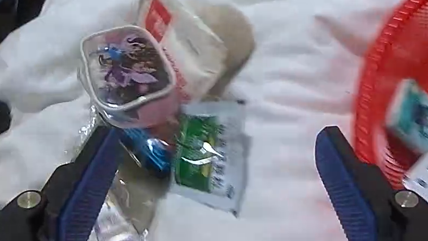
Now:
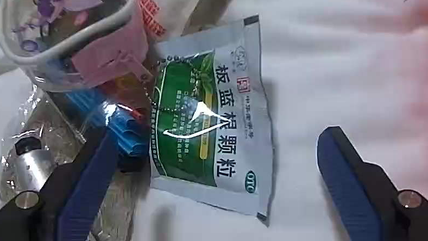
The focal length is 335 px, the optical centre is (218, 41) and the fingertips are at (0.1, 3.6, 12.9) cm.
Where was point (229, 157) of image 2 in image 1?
[219, 177]
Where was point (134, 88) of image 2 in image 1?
[168, 131]
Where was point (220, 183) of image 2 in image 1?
[212, 191]
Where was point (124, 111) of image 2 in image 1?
[162, 144]
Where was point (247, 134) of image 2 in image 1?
[231, 164]
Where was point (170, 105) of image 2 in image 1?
[188, 143]
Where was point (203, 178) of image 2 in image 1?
[203, 187]
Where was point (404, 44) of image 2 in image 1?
[337, 121]
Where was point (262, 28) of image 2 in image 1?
[249, 102]
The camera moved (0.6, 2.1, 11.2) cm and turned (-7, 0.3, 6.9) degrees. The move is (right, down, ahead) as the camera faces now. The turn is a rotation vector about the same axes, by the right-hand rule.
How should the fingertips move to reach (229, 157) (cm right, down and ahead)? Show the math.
In image 1: (219, 177)
Lens distortion: too large to triangulate
Estimated depth: about 14.2 cm
Right of the camera: about 0.5 cm
Down from the camera: about 5.1 cm
From the fingertips = (right, down, depth) - fingertips = (0.5, 5.1, 14.2) - (0.1, 3.6, 12.9) = (0.4, 1.5, 1.3) cm
Would the fingertips close on that exact spot? maybe
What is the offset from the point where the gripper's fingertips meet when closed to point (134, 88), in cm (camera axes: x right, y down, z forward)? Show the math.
In image 1: (168, 131)
Lens distortion: small
Corrected for the turn = (168, 131) rotated by (7, -0.3, -6.9) degrees = (176, 94)
Shift in x = 176 - 134 = 42 px
Pixels from centre = 176 - 218 = -42 px
Depth = (focal length * move right - pixels from centre * move ahead) / shift = (335 * 0.6 - (-42) * 11.2) / 42 = (201 - (-470.4)) / 42 = 671.4 / 42 = 16.0 cm
Right of the camera = (x - centre x) * depth / focal length = (134 - 218) * 16.0 / 335 = -4.0 cm
Down from the camera = (y - centre y) * depth / focal length = (88 - 41) * 16.0 / 335 = 2.2 cm
From the fingertips = (right, down, depth) - fingertips = (-4.0, 2.2, 16.0) - (0.1, 3.6, 12.9) = (-4.1, -1.4, 3.1) cm
Would the fingertips close on that exact spot? no
